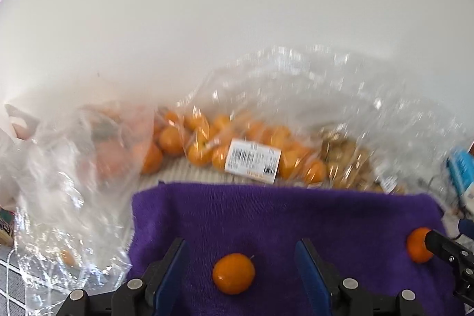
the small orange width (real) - 0.03 m
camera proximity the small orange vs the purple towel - the small orange
